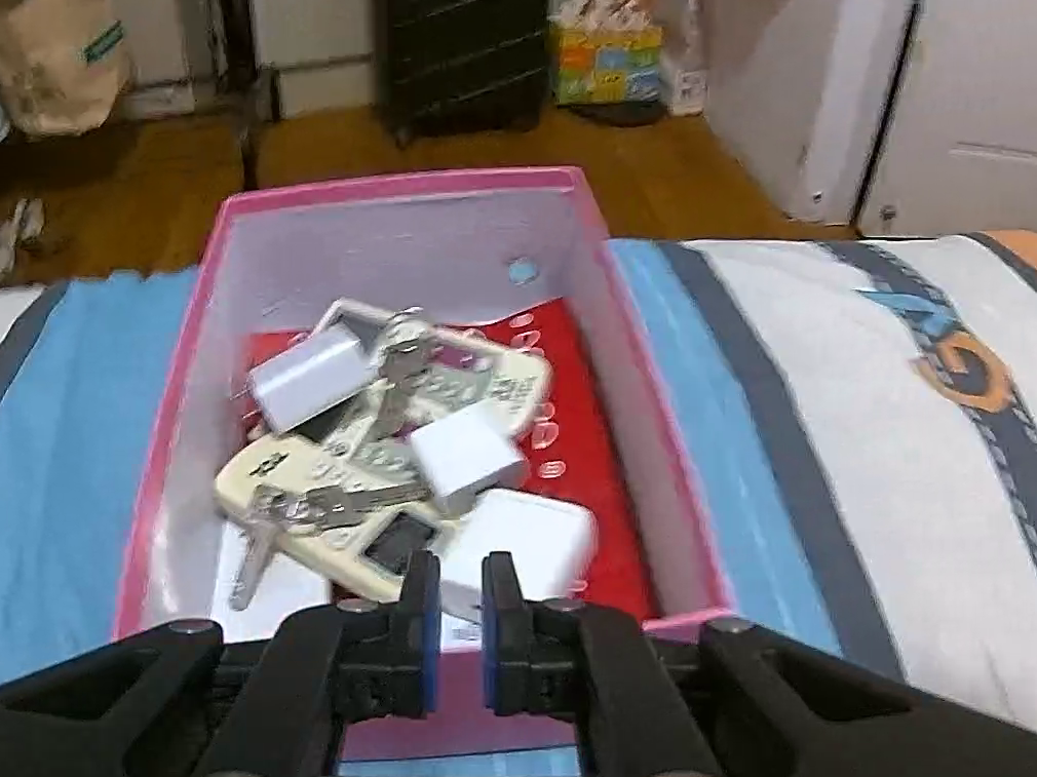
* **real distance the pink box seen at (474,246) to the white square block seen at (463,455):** 6 inches
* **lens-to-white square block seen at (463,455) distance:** 14 inches
